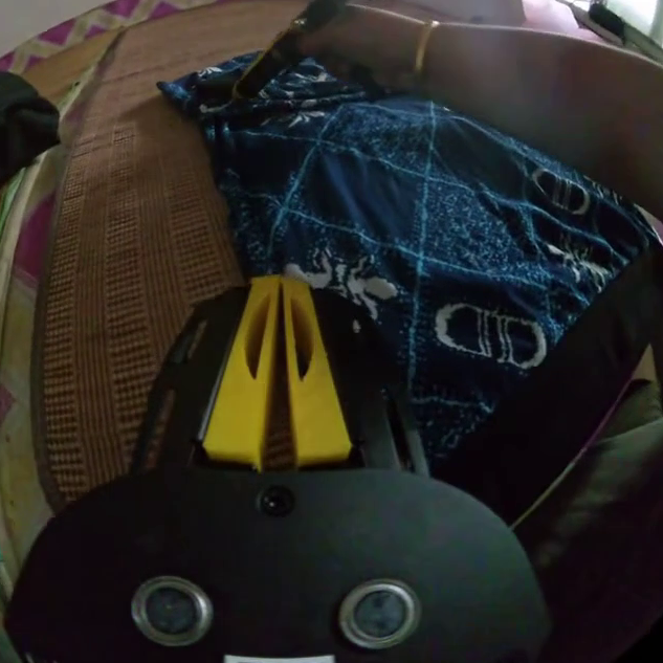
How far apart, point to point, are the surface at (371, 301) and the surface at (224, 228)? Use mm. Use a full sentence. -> distance from the surface at (371, 301) to the surface at (224, 228) is roughly 165 mm
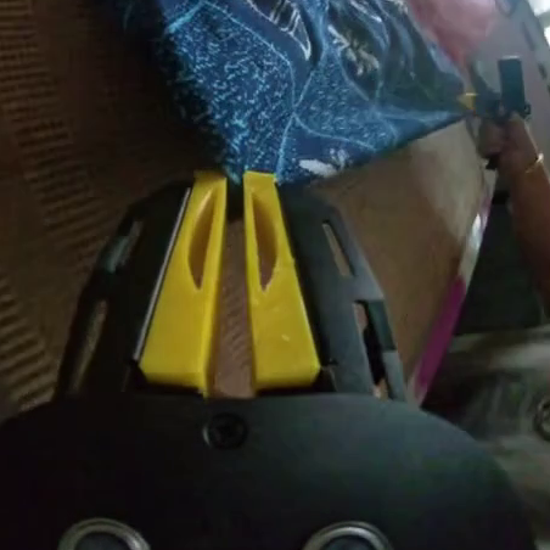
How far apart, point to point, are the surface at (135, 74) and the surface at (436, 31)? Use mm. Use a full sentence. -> distance from the surface at (135, 74) to the surface at (436, 31) is roughly 1269 mm
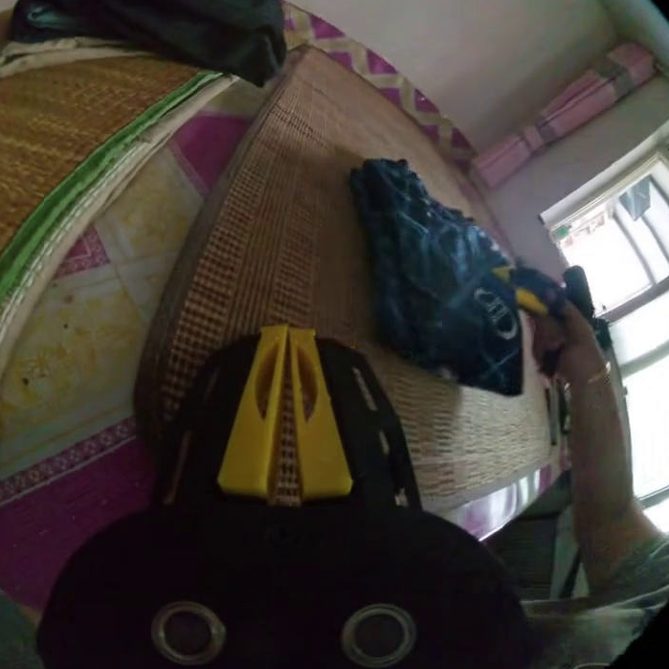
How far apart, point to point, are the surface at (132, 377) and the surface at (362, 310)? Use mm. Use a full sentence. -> distance from the surface at (132, 377) to the surface at (362, 310) is roughly 242 mm
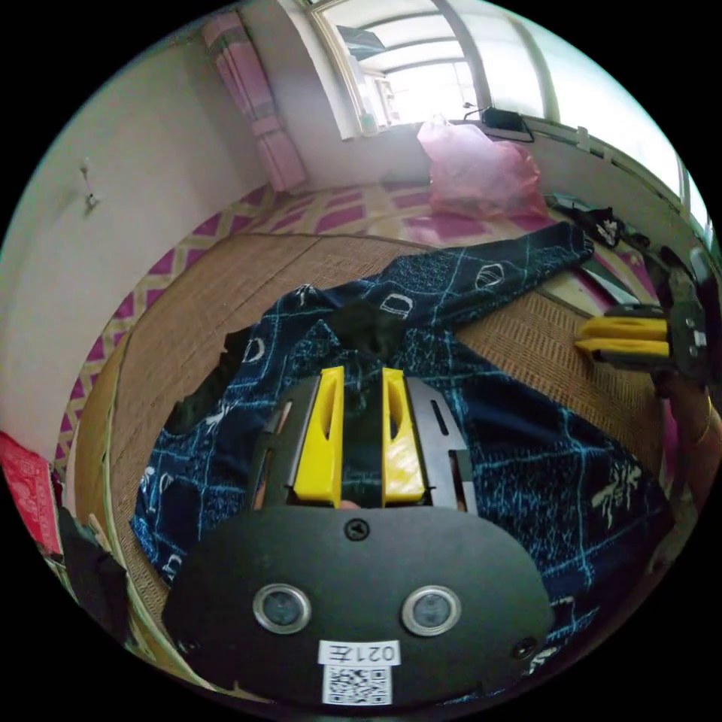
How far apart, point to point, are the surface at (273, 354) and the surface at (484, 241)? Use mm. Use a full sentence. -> distance from the surface at (273, 354) to the surface at (484, 241) is roughly 561 mm
